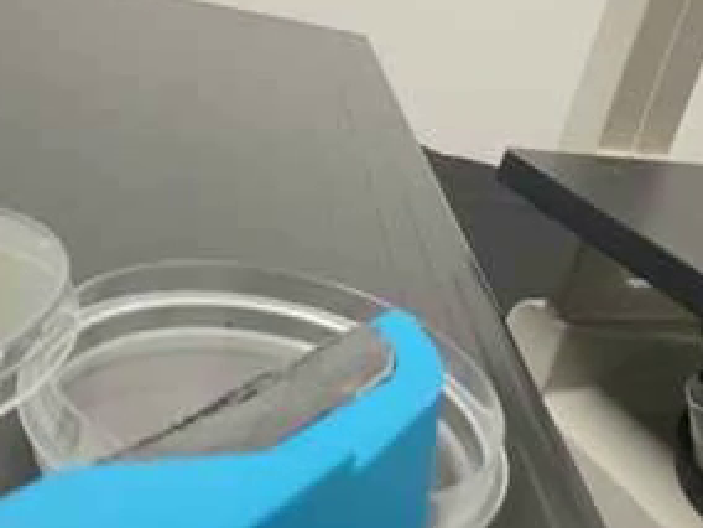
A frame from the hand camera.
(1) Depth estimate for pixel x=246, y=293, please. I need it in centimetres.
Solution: Around 24.3 cm.
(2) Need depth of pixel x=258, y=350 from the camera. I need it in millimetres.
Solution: Around 235 mm.
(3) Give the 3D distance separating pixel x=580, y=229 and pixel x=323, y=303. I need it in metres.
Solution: Around 0.122 m.
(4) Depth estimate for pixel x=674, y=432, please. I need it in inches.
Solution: Around 15.3 in.
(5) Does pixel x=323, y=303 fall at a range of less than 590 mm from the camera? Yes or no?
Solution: Yes.
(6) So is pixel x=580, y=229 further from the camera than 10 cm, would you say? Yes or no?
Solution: Yes.
